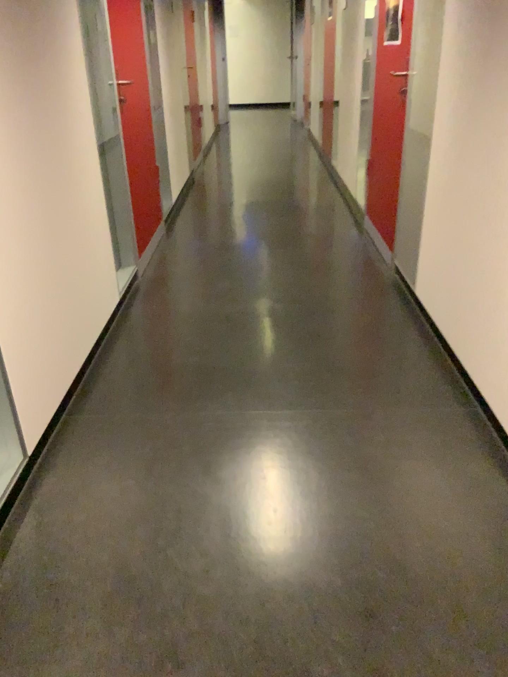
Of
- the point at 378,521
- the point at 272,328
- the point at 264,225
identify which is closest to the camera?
the point at 378,521

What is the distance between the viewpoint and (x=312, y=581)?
1.41 meters

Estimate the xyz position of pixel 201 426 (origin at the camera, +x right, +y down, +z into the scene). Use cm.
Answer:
(-18, 34, 202)

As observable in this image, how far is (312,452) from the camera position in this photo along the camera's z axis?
1.86m

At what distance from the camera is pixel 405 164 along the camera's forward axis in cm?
297

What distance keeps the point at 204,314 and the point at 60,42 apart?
133 cm

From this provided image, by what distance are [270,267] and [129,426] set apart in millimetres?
1717

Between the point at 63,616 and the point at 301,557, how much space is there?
0.60m

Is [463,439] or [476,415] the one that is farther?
[476,415]

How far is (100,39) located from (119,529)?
242 centimetres

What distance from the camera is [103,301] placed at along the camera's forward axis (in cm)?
259

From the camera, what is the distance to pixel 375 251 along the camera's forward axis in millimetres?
3604

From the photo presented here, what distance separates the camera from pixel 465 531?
1.54 m

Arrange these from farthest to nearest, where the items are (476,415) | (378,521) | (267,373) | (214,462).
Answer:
(267,373)
(476,415)
(214,462)
(378,521)

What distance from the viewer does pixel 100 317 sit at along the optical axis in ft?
8.36

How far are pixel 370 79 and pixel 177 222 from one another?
173 cm

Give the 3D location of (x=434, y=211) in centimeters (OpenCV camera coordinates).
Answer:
(79, -52, 247)

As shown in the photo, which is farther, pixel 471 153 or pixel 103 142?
pixel 103 142

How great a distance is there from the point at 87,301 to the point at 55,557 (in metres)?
1.13

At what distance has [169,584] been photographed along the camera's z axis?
142cm

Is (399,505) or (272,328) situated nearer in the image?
(399,505)

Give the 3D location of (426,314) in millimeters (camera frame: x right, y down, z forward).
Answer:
(796, -75, 2604)

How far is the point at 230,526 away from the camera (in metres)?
1.58
